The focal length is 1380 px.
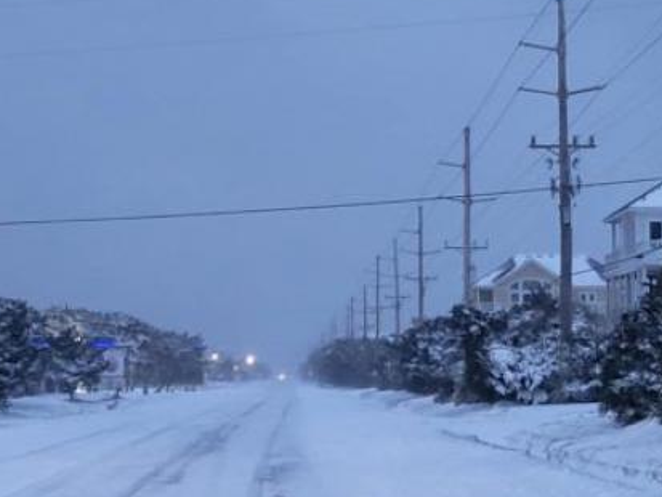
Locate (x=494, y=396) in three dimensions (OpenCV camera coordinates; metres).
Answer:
(5.51, 5.00, 46.67)

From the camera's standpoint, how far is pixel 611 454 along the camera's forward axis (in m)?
22.9

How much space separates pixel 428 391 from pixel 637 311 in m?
37.4

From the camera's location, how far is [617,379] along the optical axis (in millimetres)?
28300

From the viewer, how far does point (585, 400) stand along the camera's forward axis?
42371mm

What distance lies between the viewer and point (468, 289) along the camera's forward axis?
55323 mm

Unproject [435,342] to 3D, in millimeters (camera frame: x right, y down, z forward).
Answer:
(4552, 4098, 60473)

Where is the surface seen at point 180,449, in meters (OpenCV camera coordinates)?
(-3.35, 4.47, 30.61)

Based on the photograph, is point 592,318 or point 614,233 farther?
point 614,233

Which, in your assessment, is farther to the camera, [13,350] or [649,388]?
[13,350]

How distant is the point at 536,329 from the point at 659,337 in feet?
65.4

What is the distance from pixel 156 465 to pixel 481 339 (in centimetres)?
2212

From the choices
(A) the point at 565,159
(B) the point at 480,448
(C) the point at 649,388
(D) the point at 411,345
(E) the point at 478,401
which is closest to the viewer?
(C) the point at 649,388

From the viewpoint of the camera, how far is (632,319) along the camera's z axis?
93.2ft

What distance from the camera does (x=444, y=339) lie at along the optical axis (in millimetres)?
58355

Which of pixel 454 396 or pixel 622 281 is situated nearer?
pixel 454 396

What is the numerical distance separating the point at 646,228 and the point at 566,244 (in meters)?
28.4

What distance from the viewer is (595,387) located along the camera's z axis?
3642cm

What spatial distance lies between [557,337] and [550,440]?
55.6 feet

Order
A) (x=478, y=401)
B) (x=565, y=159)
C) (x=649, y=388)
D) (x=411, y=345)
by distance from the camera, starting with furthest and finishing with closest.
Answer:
(x=411, y=345) → (x=478, y=401) → (x=565, y=159) → (x=649, y=388)

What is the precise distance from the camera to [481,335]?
151 ft

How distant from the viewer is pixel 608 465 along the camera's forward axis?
71.4 feet

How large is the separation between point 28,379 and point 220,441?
36447mm
